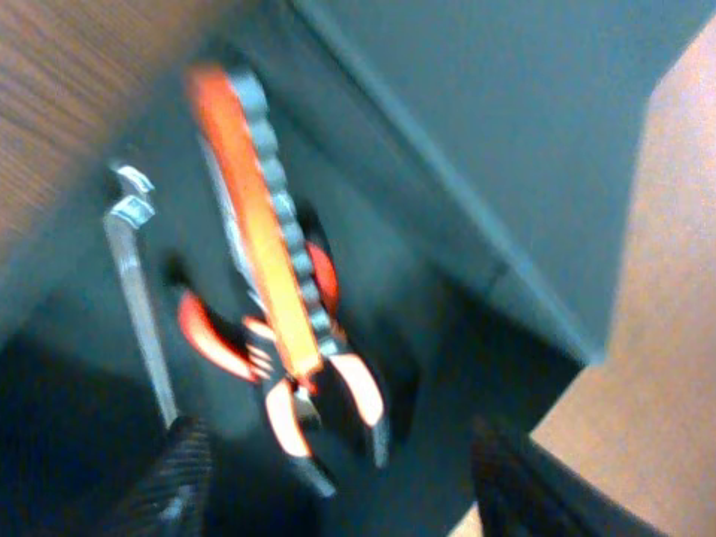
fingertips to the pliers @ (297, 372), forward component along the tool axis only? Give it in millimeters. 84 mm
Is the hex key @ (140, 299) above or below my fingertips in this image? Above
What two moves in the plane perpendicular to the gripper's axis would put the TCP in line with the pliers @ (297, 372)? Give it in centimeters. Left by 1.7 cm, then down by 4.9 cm
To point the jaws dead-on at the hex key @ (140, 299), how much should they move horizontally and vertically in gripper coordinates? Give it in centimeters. Left by 7.9 cm, then down by 2.3 cm
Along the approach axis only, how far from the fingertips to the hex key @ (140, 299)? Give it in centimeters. 9.6 cm
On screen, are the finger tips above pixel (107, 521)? Yes
